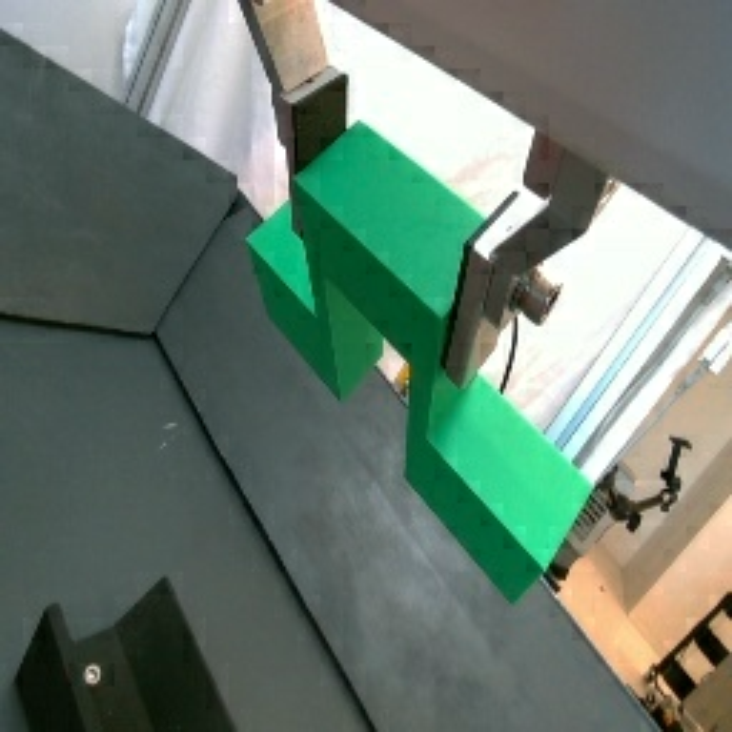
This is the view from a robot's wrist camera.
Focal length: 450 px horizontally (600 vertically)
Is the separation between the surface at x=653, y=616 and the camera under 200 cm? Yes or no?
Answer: no
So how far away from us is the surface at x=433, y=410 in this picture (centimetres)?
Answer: about 15 cm
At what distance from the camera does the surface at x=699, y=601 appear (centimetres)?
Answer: about 361 cm
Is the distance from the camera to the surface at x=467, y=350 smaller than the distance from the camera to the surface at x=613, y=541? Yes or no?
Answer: yes
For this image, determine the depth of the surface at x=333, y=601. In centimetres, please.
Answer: about 44 cm
